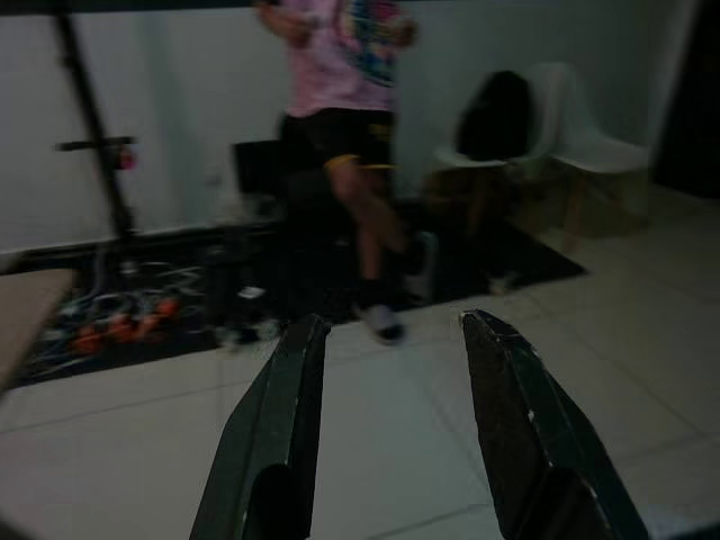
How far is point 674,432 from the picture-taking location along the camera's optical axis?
1.05 meters

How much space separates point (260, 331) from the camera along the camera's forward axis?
1375 millimetres

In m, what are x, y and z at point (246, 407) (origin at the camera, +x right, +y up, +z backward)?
(-0.020, -0.023, -0.078)

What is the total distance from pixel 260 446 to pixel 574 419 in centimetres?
5.0

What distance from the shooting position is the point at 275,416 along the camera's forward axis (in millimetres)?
74

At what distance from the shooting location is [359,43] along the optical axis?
4.331 feet

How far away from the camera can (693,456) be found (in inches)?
39.37

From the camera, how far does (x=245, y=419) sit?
7.5 cm

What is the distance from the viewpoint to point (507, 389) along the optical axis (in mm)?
83

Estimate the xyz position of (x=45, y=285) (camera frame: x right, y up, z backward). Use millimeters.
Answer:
(-242, -12, -346)

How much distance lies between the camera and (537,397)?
0.08 metres

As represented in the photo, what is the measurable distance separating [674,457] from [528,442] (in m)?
1.19

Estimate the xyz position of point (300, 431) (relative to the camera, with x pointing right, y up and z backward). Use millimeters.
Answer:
(-11, -27, -75)

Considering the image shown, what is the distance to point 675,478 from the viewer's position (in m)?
0.96

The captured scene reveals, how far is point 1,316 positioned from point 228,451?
33.4 centimetres
